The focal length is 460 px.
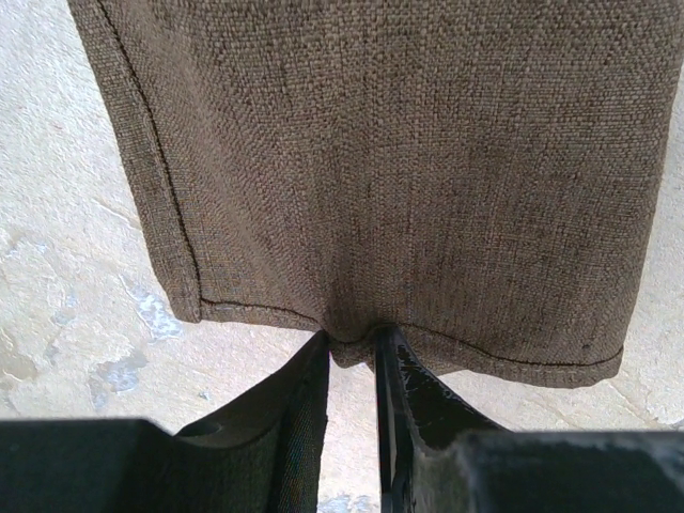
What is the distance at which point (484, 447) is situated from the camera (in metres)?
0.032

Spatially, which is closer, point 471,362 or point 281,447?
point 281,447

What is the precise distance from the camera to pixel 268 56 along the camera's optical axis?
8.4 cm

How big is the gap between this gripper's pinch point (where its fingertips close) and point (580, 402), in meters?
0.099

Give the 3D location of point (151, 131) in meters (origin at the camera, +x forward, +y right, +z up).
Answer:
(0.120, -0.048, 0.031)

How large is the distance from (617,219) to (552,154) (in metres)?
0.027

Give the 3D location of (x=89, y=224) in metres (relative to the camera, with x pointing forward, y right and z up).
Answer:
(0.142, -0.074, 0.009)

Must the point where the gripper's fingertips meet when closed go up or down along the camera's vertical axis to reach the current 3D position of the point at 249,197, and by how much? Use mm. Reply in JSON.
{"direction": "up", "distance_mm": 40}

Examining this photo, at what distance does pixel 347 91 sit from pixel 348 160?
0.015m

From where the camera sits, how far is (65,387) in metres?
0.184

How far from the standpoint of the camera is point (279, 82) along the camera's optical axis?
0.288ft

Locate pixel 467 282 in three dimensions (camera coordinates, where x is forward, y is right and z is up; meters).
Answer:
(0.115, 0.032, -0.007)

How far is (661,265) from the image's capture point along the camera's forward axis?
13.6 centimetres

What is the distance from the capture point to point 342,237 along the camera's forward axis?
0.361ft

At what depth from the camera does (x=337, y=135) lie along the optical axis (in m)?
0.093

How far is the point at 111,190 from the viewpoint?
135mm

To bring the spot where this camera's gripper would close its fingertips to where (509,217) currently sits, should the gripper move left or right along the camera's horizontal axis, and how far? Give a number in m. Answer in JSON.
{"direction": "right", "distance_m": 0.033}

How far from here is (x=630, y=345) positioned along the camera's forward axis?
156mm

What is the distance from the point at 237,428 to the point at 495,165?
70mm

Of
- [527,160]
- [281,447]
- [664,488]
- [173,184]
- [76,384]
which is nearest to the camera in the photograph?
[664,488]

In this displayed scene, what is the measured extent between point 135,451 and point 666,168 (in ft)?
0.457

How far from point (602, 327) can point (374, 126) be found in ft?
0.279

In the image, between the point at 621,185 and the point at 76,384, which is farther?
the point at 76,384

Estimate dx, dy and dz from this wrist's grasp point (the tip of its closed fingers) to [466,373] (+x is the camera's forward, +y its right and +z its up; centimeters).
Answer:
(2.0, 4.1, -1.7)

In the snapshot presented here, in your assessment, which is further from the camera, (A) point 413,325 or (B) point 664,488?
(A) point 413,325

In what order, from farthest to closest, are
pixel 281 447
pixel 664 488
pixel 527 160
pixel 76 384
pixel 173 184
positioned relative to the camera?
1. pixel 76 384
2. pixel 173 184
3. pixel 527 160
4. pixel 281 447
5. pixel 664 488
